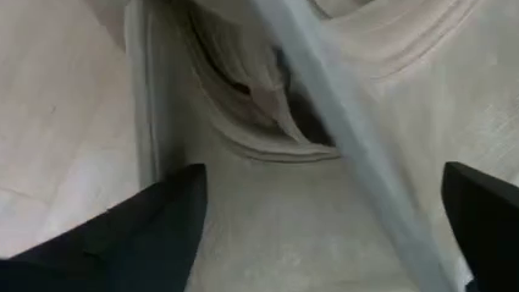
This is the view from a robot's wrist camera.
Euclidean distance to the tan hat from fingertips - 89 millimetres
